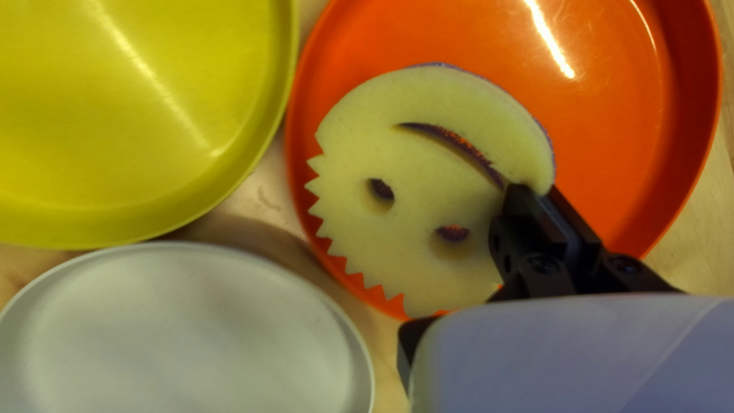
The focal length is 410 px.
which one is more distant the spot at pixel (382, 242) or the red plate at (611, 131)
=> red plate at (611, 131)
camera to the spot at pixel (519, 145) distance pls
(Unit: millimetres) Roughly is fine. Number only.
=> 136
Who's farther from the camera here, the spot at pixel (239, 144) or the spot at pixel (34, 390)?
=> spot at pixel (34, 390)
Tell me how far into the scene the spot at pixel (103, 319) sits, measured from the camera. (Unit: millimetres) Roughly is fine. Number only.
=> 269
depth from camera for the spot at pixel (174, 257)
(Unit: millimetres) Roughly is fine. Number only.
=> 256
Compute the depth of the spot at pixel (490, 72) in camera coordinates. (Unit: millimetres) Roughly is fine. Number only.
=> 233
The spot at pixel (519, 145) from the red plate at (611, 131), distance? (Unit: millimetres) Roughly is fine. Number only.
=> 159
